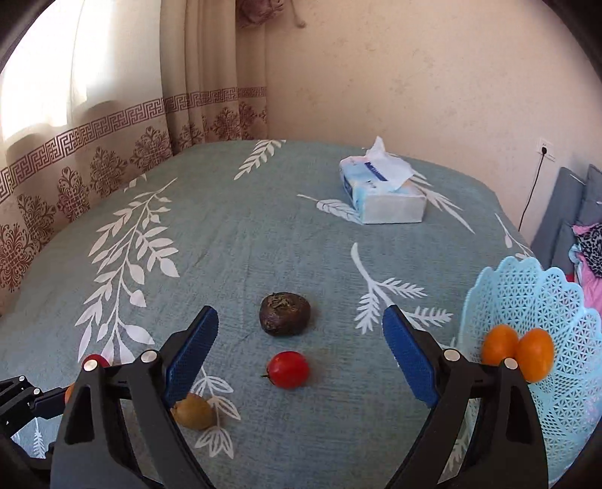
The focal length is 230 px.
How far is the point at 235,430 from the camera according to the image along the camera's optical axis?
114 millimetres

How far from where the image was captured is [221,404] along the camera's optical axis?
129 millimetres

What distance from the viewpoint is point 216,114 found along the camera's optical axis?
2.263ft

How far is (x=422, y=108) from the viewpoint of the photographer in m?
0.802

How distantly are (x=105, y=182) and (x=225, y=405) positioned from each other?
1.916ft

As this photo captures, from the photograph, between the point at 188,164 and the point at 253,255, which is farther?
the point at 188,164

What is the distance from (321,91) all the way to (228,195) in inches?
34.26

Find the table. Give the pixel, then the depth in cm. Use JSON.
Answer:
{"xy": [225, 225], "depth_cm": 28.6}

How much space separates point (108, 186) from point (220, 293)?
0.506 meters

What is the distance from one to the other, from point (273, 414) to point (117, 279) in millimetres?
228

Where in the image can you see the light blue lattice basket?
(534, 301)

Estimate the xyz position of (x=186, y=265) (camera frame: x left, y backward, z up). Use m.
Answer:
(0.123, -0.233, -0.021)

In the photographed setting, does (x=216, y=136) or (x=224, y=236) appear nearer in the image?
(x=224, y=236)

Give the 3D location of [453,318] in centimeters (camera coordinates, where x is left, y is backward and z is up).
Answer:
(-14.7, -17.7, -6.8)

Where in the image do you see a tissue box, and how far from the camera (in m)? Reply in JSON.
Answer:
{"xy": [382, 198], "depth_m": 0.264}

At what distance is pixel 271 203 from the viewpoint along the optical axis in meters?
0.325

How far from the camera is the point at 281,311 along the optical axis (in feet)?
0.558

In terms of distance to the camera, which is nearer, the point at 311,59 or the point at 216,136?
the point at 216,136

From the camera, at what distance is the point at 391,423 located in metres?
0.115

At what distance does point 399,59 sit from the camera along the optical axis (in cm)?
69.6

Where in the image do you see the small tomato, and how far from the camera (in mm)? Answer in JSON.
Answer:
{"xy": [287, 369], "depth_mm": 135}

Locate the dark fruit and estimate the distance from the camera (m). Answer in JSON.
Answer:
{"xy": [284, 313], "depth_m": 0.169}
